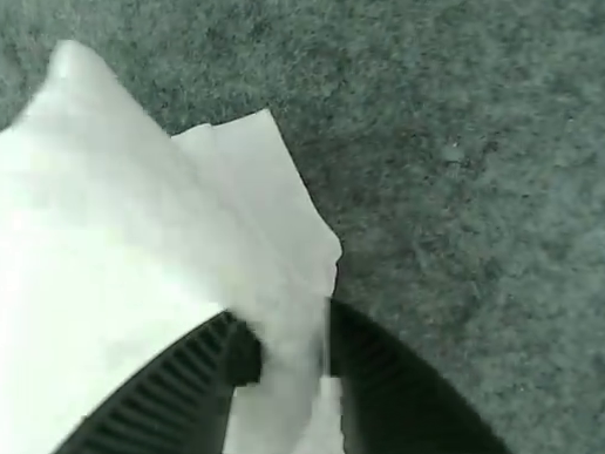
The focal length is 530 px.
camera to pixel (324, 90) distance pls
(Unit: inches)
~7.0 inches
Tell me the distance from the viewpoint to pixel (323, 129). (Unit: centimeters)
~17.9 centimeters
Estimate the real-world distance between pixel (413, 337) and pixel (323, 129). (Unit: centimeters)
~8.3 centimeters
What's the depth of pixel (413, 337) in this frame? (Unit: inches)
~7.8 inches
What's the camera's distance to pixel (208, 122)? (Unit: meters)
~0.176 meters
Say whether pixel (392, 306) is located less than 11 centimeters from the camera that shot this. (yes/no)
no
